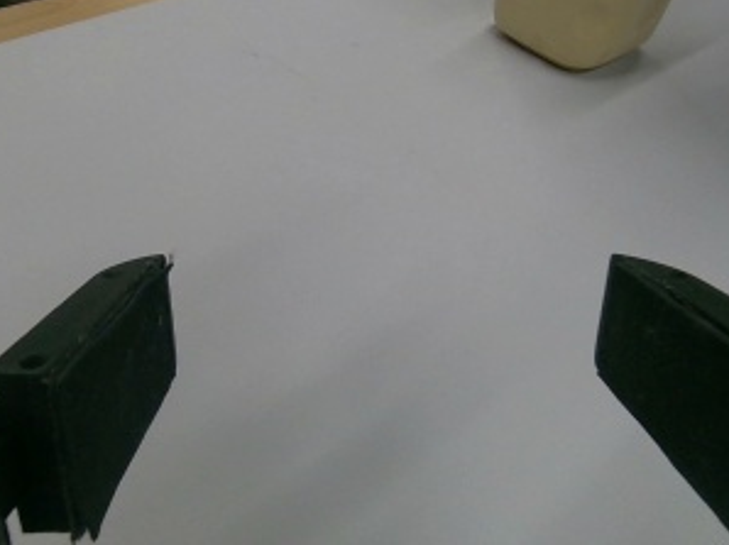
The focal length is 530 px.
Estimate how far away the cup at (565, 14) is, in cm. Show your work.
True size: about 9.4 cm
Edge pixels: (495, 14), (664, 14)
Size in pixels = 664 - 495 = 169 px
Depth = focal length * true size / size in pixels = 530 * 9.4 / 169 = 29.5 cm
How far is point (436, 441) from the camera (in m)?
0.17
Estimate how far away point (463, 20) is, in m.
0.35
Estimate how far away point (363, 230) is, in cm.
23.0
